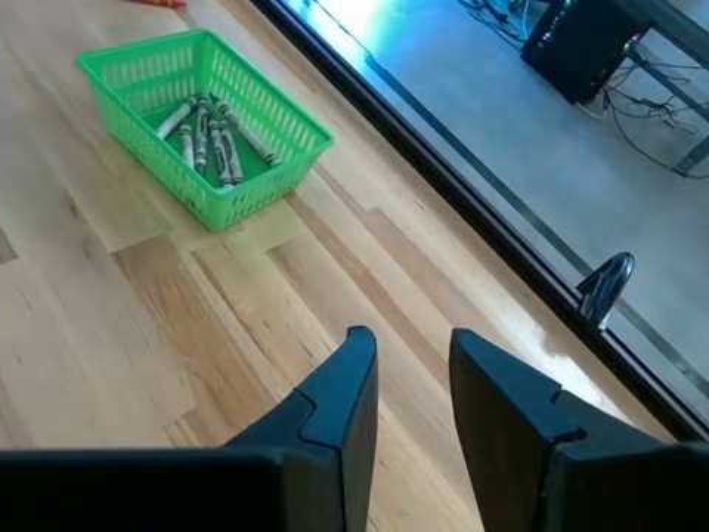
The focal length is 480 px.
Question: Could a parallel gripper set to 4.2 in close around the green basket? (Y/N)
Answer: N

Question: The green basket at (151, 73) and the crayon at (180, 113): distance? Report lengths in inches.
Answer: 1.4 in

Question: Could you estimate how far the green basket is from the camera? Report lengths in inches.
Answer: 14.4 in

